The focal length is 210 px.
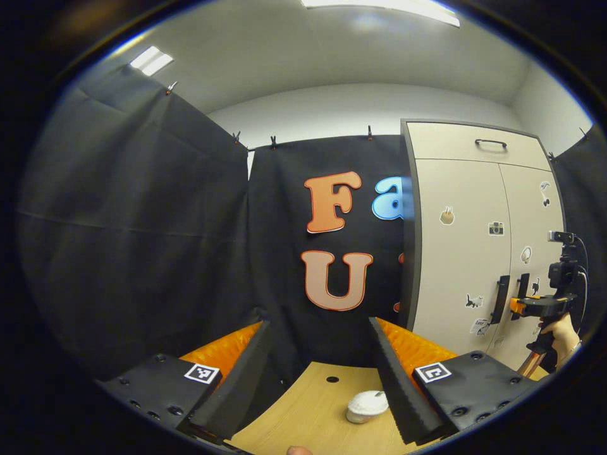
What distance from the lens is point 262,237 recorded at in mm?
1068

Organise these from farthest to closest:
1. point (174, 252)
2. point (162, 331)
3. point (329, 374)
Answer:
point (329, 374) > point (174, 252) > point (162, 331)

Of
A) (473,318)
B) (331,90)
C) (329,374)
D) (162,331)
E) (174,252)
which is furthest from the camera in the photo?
(331,90)

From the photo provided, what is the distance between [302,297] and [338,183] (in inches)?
27.96

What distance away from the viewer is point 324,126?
68.63 inches

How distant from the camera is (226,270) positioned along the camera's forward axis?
33.71 inches

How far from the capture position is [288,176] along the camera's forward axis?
1140 millimetres

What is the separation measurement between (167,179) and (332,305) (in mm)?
971

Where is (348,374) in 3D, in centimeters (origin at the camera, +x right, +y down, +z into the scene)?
(21.1, 85.9, 76.1)

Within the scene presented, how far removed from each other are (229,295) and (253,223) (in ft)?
1.498

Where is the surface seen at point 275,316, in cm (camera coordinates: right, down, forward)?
(-15.5, 54.4, 98.5)

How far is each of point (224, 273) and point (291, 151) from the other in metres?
0.871

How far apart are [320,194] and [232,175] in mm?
490

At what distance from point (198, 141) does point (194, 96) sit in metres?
2.439

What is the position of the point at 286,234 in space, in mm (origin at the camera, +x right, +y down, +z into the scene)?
(-91, 45, 1092)

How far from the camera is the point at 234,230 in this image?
97.6cm

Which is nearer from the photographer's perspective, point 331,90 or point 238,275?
point 238,275

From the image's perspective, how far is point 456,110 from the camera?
128.2cm

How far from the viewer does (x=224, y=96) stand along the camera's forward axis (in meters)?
2.153

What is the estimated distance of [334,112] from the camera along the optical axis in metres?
1.748

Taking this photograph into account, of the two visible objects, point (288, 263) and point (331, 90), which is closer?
point (288, 263)

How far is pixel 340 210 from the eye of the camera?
100.6 cm
